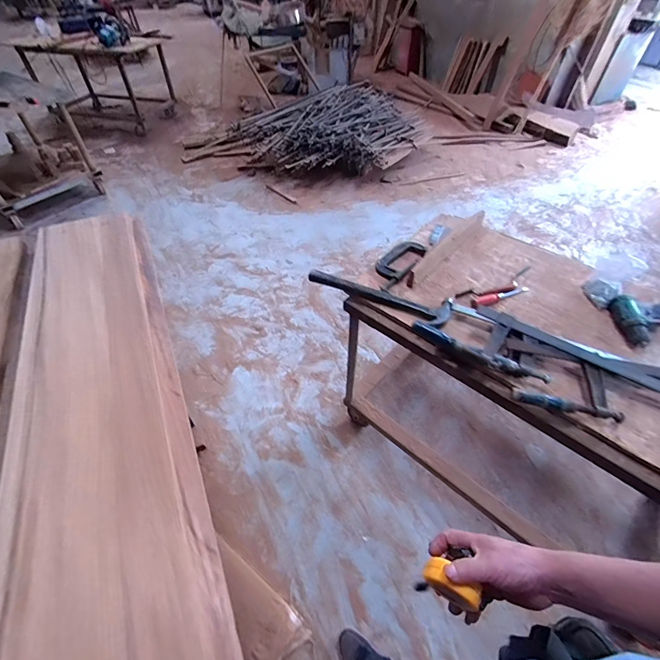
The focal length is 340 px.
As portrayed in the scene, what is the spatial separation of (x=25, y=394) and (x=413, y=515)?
3.986 feet

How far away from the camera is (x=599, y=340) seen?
2.816 feet

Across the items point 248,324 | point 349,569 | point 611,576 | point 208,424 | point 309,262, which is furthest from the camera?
point 309,262

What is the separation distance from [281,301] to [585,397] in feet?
5.064

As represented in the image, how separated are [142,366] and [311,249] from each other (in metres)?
1.715

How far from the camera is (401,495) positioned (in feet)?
4.263

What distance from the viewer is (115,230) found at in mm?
1060

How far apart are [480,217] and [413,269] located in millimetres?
354

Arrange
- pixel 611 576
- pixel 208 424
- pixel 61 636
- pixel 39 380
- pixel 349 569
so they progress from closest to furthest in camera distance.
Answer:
pixel 611 576, pixel 61 636, pixel 39 380, pixel 349 569, pixel 208 424

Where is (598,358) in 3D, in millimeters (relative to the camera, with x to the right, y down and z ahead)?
(589, 62, 766)

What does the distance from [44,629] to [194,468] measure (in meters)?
0.255

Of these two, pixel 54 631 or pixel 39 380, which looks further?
pixel 39 380

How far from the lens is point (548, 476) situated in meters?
1.337

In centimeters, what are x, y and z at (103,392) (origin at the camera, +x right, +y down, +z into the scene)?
(-45.0, 12.4, 67.5)

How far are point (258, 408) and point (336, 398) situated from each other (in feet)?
1.178

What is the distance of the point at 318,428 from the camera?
1.486m

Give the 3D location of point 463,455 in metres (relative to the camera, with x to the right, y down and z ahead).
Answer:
(0.544, 0.514, 1.406)

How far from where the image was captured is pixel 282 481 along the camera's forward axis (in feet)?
4.399

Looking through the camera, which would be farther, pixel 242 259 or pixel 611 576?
pixel 242 259

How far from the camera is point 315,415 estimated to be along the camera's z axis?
1528 millimetres

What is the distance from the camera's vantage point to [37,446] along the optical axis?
593 millimetres

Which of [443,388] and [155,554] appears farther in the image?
[443,388]

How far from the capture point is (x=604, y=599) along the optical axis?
0.357 metres
